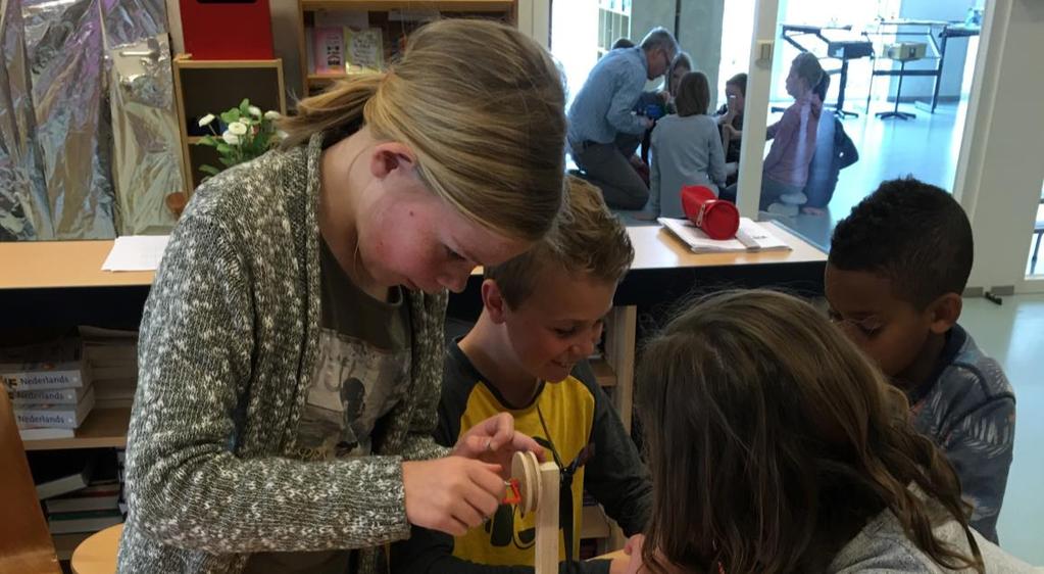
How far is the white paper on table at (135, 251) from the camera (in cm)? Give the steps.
Opposite edges: (102, 269), (169, 236)
True span ≈ 15.8 cm
Apparent span = √((169 - 102)² + (269 - 236)²) = 75 px
Focal length ≈ 830 px
Depth = focal length × true span / apparent span = 830 × 15.8 / 75 = 174.9 cm
